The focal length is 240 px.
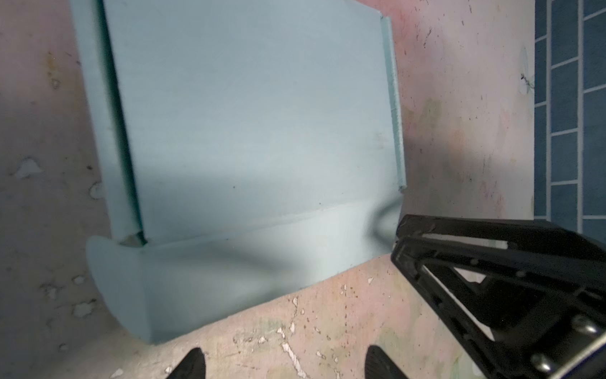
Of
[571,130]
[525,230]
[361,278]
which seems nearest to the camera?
[525,230]

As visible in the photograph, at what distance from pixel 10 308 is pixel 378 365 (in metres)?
0.14

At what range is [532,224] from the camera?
14.6 cm

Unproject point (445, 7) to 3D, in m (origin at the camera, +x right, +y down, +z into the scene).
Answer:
(0.158, -0.188, 0.310)

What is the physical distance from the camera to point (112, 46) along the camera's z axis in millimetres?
75

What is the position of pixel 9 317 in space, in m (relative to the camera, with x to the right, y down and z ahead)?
(-0.113, 0.045, 0.079)

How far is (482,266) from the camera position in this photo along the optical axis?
112 millimetres

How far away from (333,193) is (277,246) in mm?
41

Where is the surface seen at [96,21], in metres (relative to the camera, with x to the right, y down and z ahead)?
(-0.063, -0.047, 0.074)

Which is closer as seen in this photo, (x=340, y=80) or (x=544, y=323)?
(x=544, y=323)

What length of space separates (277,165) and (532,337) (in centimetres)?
12.6

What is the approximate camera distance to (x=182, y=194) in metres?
0.08

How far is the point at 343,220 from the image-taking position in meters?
0.13

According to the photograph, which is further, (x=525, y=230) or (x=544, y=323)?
(x=525, y=230)

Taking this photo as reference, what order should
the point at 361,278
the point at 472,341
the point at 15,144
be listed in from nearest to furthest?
the point at 15,144, the point at 472,341, the point at 361,278

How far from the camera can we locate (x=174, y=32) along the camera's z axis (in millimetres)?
88

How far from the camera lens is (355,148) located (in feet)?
0.46

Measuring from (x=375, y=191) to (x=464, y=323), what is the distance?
74 mm

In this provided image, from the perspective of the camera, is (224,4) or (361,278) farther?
(361,278)

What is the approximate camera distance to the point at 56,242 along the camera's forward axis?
90 mm

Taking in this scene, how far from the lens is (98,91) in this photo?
73 mm

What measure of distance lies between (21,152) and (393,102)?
18.8 centimetres
